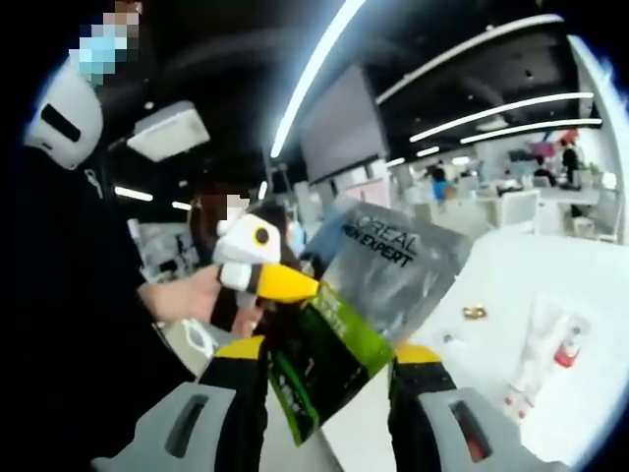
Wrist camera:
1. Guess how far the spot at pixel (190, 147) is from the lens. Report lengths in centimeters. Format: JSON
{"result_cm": 223.3}
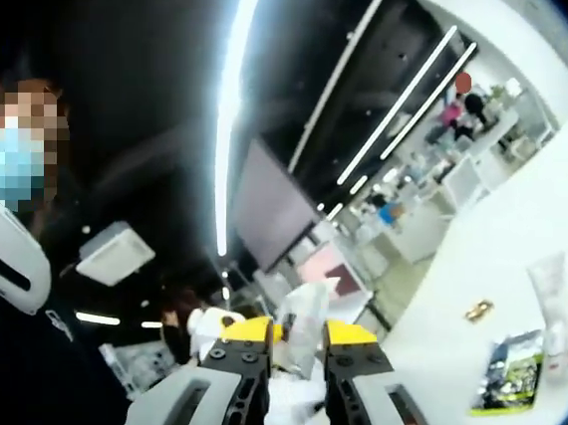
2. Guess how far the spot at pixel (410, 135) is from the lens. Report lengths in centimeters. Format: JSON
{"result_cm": 462.7}
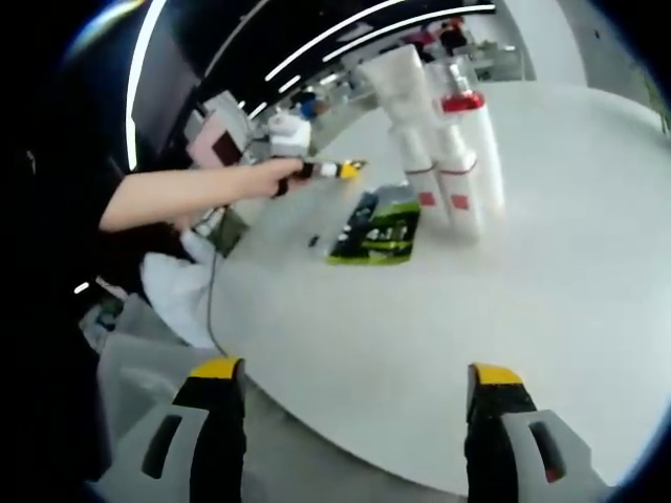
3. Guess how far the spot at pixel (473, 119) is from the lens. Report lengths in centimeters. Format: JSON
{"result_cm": 13.1}
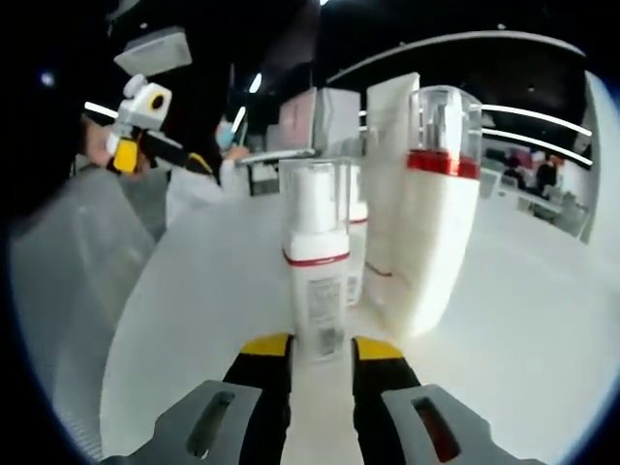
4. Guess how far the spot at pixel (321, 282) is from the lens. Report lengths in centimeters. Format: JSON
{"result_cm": 8.5}
